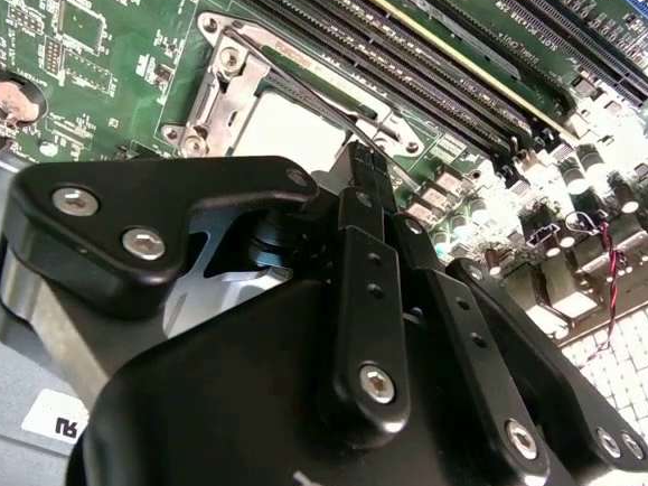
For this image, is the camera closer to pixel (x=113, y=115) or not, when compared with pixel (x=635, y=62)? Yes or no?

no

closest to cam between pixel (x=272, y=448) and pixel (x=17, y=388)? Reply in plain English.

Pixel (x=272, y=448), by the look of it.

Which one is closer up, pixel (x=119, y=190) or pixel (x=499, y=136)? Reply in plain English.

Pixel (x=119, y=190) sits closer.

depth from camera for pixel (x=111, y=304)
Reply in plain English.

The camera is 73 mm from pixel (x=111, y=304).

